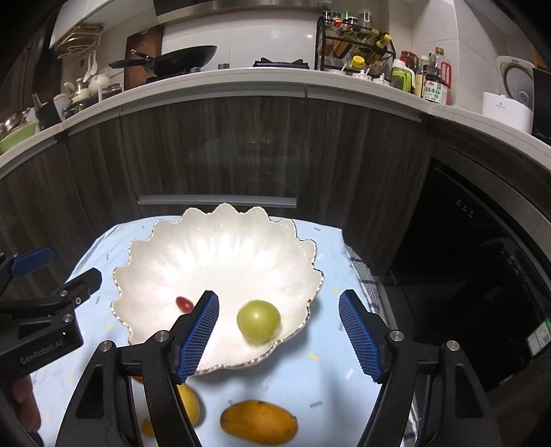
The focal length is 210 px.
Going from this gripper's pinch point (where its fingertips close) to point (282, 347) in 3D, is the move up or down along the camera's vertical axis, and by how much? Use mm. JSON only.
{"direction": "down", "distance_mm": 98}

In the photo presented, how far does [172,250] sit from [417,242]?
0.682 metres

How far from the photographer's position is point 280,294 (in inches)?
11.44

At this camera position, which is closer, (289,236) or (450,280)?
(289,236)

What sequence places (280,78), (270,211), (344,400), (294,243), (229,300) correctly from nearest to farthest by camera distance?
(344,400)
(229,300)
(294,243)
(280,78)
(270,211)

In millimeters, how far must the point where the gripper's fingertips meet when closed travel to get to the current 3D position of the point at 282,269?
186

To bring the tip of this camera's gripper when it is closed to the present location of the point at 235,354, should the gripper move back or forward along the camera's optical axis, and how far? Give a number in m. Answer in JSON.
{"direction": "forward", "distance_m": 0.084}

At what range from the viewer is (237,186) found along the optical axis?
63.0 centimetres

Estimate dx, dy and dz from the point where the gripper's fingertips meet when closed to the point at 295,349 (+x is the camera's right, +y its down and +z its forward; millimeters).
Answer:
(20, 101, 104)

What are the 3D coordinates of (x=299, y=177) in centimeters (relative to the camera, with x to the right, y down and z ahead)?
(6.3, -17.6, 60.6)

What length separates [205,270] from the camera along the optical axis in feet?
1.083

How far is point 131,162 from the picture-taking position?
56.9 centimetres

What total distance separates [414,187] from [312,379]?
644mm

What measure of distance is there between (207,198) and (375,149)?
1.763 feet

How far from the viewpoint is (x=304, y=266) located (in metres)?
0.285

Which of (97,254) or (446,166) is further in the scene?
(446,166)

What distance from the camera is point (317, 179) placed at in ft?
1.991

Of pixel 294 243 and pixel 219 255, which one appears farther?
pixel 219 255

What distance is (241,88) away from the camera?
1.472ft

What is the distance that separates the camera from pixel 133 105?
44.6 centimetres

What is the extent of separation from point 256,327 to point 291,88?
538 mm

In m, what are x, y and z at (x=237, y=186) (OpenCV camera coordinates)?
(-0.125, -0.156, 0.630)

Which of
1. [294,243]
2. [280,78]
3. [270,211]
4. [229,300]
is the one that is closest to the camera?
[229,300]

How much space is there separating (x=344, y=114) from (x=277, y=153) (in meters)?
0.219

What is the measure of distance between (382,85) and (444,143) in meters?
0.234

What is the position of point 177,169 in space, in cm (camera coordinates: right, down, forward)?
(-31.8, -21.4, 59.4)

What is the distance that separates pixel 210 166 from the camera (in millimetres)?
591
